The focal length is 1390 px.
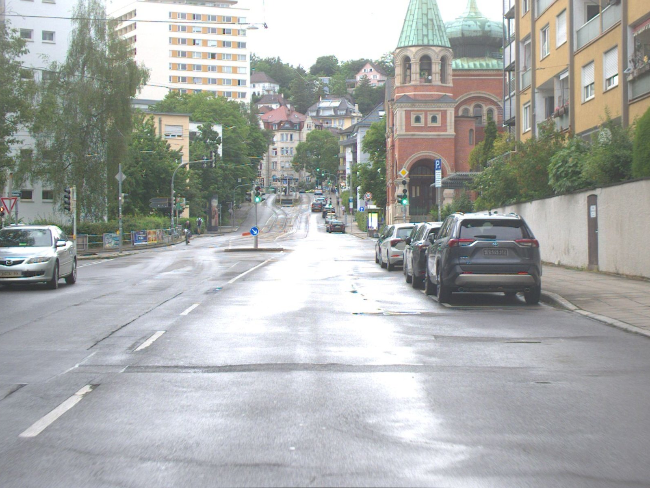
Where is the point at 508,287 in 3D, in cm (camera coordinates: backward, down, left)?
(-2470, 77, -325)

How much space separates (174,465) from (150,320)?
1194 cm

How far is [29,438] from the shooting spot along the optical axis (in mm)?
9888

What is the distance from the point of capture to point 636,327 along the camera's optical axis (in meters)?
20.0

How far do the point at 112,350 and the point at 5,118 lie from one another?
54.0 feet

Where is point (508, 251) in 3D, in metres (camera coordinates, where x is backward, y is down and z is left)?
(-24.64, 0.12, -3.25)

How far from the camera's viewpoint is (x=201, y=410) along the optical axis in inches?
447

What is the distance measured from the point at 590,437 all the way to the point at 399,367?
181 inches

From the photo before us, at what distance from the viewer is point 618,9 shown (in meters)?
49.7

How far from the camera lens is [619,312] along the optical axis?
2284cm

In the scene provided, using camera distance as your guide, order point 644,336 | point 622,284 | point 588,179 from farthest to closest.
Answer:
point 588,179 > point 622,284 > point 644,336

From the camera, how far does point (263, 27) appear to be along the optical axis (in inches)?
2180

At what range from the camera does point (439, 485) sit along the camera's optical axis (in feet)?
27.6

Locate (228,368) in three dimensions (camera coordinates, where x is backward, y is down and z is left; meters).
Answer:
(-14.44, 1.28, 1.00)

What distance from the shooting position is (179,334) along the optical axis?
18373 mm

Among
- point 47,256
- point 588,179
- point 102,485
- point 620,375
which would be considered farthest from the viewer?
point 588,179

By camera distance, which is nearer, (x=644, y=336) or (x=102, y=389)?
(x=102, y=389)

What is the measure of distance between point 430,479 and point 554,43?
55.4 meters

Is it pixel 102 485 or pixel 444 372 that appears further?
pixel 444 372

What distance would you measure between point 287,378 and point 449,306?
12.0m

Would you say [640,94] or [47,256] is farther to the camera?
[640,94]

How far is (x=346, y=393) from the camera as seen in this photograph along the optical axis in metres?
12.4

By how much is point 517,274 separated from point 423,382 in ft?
38.5
